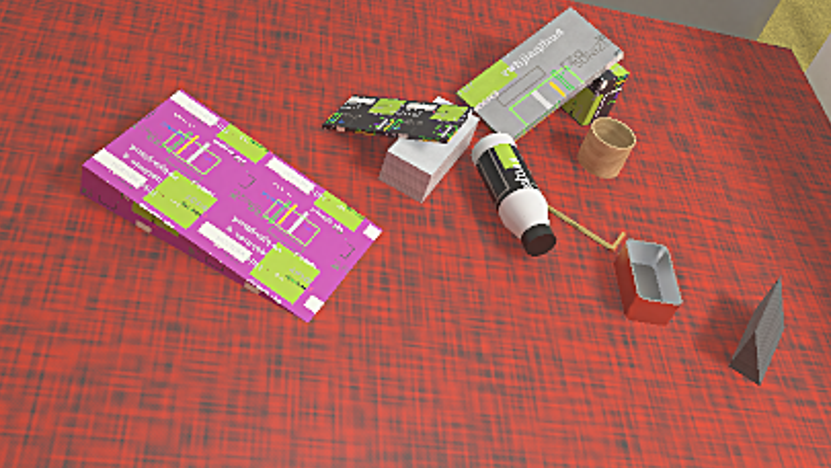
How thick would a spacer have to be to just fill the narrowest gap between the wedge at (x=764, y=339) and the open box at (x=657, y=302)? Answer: 0.064 m
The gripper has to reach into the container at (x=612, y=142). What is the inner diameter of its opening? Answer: 0.045 m
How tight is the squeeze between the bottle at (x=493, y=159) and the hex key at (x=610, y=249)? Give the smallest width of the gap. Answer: 0.019 m
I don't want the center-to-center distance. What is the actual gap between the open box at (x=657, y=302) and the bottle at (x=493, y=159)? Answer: 0.068 m
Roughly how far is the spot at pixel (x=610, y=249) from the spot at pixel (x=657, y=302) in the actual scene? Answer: 0.090 m
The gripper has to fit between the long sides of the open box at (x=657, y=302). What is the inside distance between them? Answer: 0.040 m
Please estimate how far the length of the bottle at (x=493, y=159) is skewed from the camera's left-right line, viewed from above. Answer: 72°
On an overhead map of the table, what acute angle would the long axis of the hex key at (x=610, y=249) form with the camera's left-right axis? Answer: 33°
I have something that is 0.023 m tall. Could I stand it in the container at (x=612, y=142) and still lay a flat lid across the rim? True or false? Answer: true
